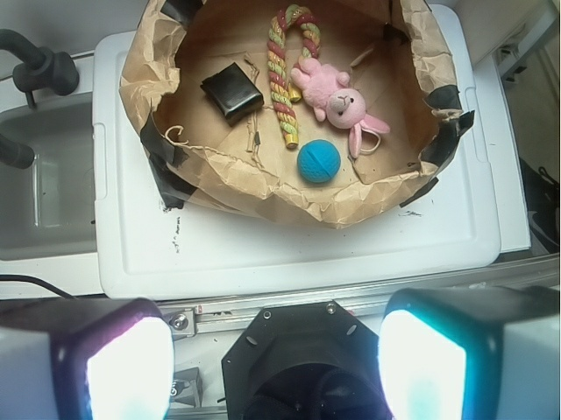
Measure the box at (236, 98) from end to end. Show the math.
Real size ~ 5.0 cm
Opposite edges: (217, 73), (248, 114)
Apparent size = sqrt((248 - 217)**2 + (114 - 73)**2) = 51 px
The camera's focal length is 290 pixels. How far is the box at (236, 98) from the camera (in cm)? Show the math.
Distance from the camera = focal length * real size / apparent size = 290 * 5.0 / 51 = 28.4 cm
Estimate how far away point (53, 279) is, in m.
0.297
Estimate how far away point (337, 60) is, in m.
0.295
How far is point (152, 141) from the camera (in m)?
0.184
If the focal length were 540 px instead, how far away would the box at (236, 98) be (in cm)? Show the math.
Distance from the camera = focal length * real size / apparent size = 540 * 5.0 / 51 = 52.9 cm
